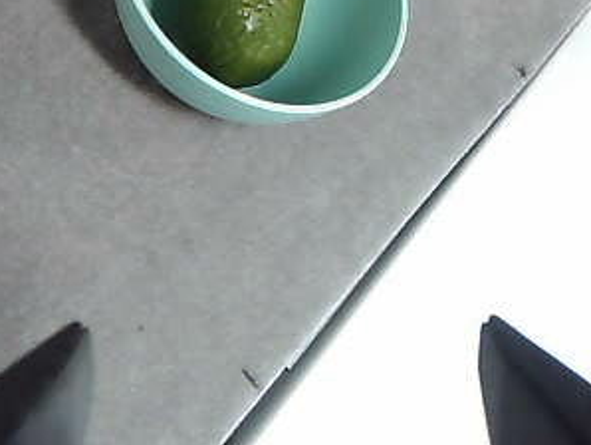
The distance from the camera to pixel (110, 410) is 316 millimetres.
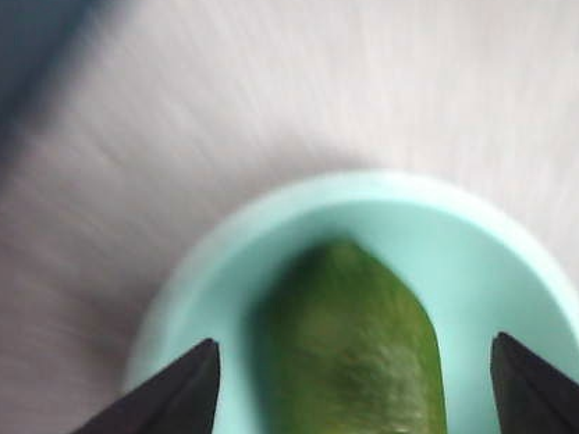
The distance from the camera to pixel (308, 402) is 168 millimetres.
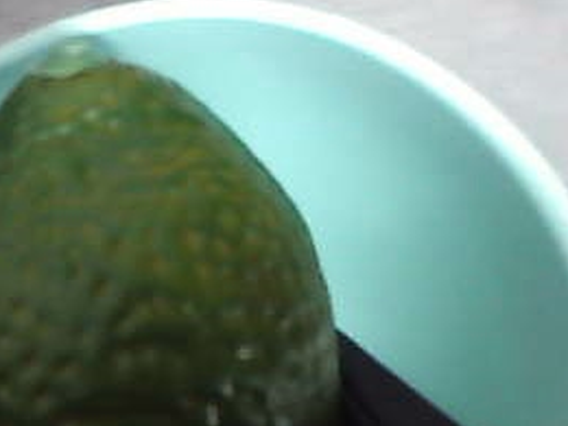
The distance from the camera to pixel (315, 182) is 172 millimetres.
